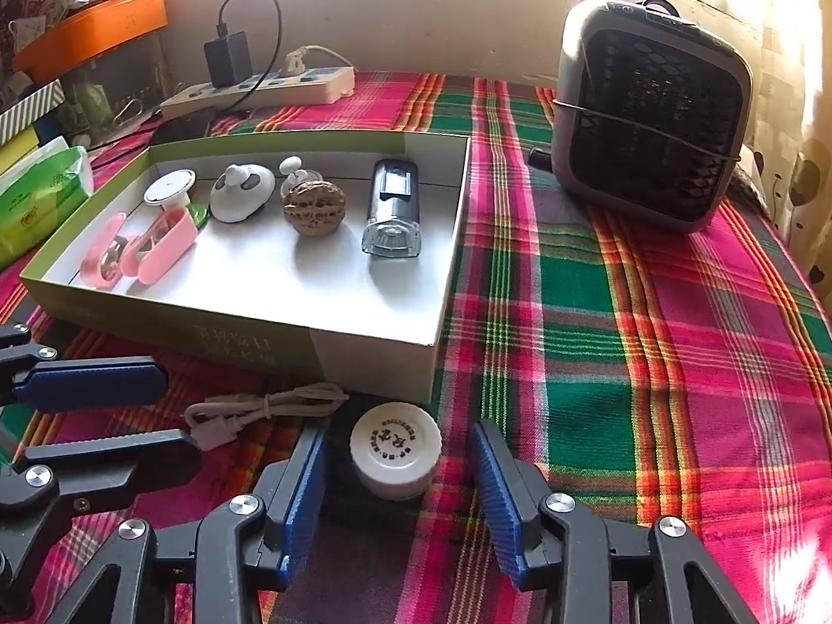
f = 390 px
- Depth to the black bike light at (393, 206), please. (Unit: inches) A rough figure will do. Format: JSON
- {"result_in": 7}
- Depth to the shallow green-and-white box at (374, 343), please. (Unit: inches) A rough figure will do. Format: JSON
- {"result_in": 4}
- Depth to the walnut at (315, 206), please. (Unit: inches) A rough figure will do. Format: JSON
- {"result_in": 7}
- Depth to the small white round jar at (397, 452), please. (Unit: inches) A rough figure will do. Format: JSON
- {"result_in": 4}
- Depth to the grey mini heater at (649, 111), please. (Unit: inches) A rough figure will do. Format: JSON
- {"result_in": 6}
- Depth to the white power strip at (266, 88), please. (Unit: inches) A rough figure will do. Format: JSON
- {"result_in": 14}
